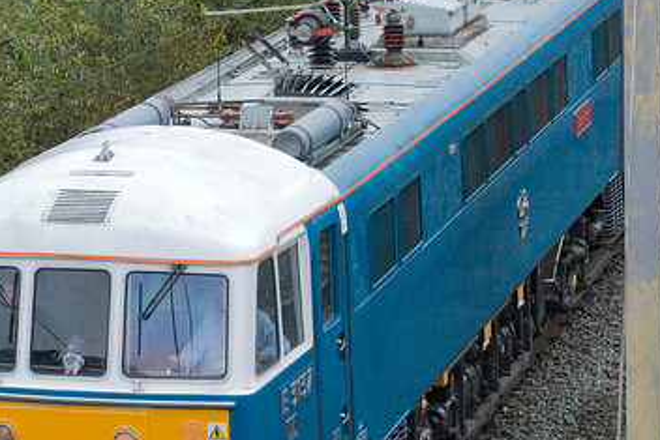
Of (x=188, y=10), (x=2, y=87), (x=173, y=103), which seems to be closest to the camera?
(x=173, y=103)

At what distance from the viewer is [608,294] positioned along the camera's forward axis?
18.6m

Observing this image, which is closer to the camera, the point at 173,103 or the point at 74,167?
the point at 74,167

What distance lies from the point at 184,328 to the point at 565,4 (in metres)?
8.25

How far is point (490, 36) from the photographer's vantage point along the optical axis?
49.9 feet

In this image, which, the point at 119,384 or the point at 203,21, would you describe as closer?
the point at 119,384

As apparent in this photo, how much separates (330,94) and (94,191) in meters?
3.48

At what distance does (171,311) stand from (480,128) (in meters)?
4.76

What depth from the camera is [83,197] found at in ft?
31.9

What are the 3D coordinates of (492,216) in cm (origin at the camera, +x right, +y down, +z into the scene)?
(118, -3, 1407)

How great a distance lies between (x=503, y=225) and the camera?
569 inches

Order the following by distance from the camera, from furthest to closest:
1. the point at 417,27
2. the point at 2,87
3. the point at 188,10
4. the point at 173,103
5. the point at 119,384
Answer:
the point at 188,10
the point at 2,87
the point at 417,27
the point at 173,103
the point at 119,384

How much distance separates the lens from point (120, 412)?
9396 millimetres

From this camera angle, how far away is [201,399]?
9.32 metres

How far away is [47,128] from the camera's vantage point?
20.8 m

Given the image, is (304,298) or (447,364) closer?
(304,298)

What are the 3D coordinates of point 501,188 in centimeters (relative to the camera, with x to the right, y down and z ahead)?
(127, -23, 1432)

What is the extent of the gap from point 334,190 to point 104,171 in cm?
141

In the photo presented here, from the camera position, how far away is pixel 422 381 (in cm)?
1250

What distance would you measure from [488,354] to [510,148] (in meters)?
1.69

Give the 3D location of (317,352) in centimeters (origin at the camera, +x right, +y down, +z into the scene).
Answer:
(-7, 72, 1029)

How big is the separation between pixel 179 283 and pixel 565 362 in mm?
7684

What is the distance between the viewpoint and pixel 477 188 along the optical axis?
13654 millimetres
